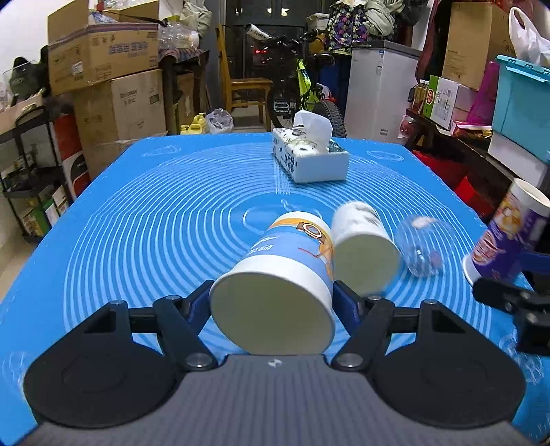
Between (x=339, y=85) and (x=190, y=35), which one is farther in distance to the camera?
(x=339, y=85)

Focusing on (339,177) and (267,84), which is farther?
(267,84)

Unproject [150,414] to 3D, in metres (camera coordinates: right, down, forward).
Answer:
(-0.026, 0.039, 0.037)

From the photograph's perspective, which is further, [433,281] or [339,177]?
[339,177]

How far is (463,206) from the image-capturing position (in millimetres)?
360

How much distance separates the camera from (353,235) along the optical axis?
191mm

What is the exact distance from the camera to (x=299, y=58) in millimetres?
1262

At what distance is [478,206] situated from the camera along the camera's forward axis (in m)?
0.66

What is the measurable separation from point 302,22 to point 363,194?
2.99 meters

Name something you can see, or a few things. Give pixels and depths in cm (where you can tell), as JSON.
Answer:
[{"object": "white fridge", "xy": [378, 89], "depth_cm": 123.1}, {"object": "tissue box", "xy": [307, 157], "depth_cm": 35.7}, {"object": "bicycle", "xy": [302, 82]}, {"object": "blue mat", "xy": [154, 212], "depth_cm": 30.5}, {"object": "blue cartoon paper cup", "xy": [285, 271], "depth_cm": 10.7}]

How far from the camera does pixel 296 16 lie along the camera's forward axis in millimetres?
2241

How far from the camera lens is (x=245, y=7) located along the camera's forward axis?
2.15 meters

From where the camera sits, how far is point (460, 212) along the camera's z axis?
34.5 cm

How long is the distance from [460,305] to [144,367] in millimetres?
273

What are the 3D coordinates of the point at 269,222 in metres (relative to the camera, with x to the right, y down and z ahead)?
(-0.008, -0.003, 0.303)

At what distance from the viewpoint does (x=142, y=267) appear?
0.23 meters

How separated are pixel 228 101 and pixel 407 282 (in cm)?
193.0

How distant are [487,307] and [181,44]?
5.116ft
